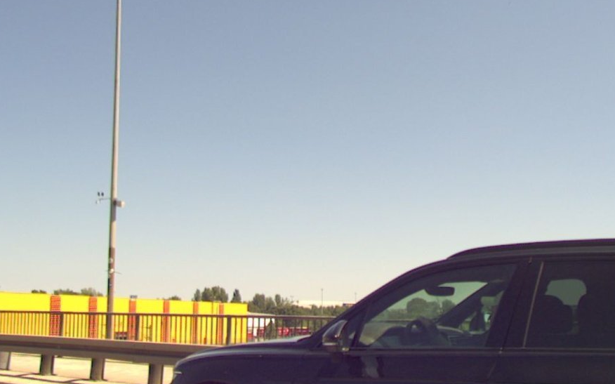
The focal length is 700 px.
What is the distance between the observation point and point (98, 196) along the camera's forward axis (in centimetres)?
1559

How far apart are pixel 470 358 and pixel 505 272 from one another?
46cm

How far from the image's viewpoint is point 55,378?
11.3 m

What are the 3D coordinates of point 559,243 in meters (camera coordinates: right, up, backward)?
(1.20, -0.25, -3.38)

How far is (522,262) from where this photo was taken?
3.38 meters

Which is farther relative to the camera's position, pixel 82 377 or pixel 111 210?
pixel 111 210

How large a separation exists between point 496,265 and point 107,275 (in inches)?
501

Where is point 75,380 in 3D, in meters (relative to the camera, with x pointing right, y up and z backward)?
(-3.72, -2.93, -10.84)

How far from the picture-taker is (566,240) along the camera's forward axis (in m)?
3.32

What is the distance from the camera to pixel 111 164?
15.5 m

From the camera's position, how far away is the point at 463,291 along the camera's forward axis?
3.60 meters

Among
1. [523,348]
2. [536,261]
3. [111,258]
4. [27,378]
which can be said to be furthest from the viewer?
[111,258]

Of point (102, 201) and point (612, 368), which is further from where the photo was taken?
point (102, 201)

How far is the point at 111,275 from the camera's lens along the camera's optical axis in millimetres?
15087

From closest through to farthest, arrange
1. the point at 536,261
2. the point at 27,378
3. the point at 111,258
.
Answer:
1. the point at 536,261
2. the point at 27,378
3. the point at 111,258

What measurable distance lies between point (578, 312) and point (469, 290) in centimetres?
58

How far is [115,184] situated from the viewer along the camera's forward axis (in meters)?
15.5

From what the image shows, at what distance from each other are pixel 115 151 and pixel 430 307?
13.1 metres

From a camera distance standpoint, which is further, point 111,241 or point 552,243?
point 111,241

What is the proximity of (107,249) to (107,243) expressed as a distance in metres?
0.17

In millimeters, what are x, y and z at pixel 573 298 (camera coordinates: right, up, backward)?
(1352, -532, -3594)

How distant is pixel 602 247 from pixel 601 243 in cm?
17

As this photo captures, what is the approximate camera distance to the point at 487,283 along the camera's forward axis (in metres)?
3.48
